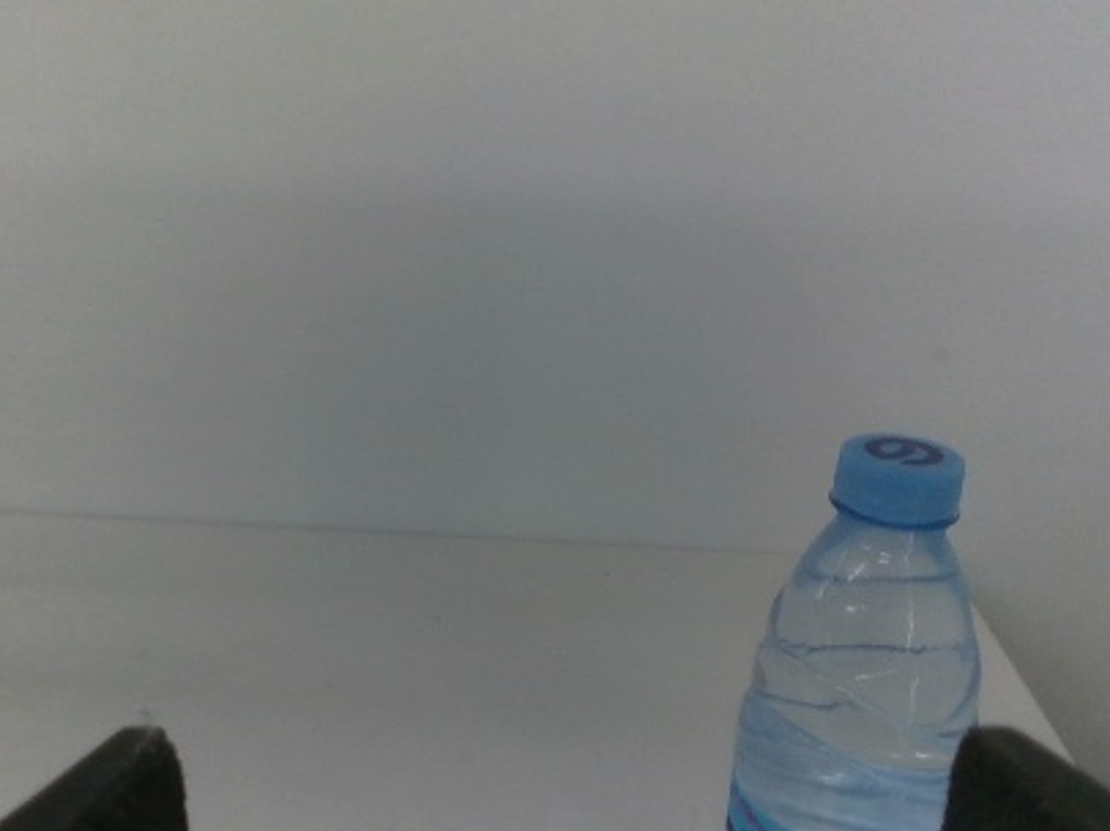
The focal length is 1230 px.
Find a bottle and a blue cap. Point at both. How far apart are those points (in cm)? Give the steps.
Bottle: at (857, 714), depth ~ 32.5 cm
Blue cap: at (898, 474), depth ~ 30.9 cm
Gap across the image ~ 6.3 cm
Depth gap = 32.5 - 30.9 = 1.6 cm
Total distance = sqrt(gap across the image**2 + depth gap**2) = sqrt(6.3**2 + 1.6**2) = 6.5 cm
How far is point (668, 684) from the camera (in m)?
0.528
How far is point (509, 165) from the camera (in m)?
0.579
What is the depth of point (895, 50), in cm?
55.0
